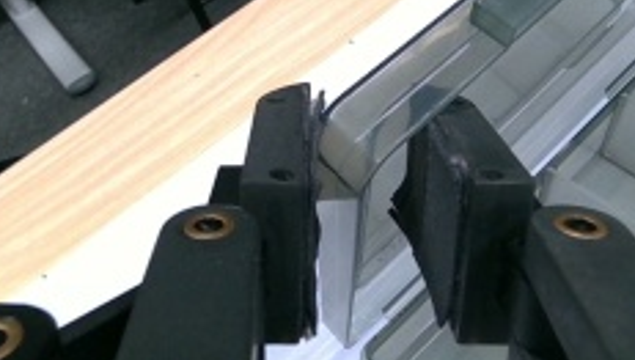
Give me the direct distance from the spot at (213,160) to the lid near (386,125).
about 217 mm
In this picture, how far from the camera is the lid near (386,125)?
about 95 mm
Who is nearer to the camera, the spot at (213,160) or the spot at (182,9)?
the spot at (213,160)
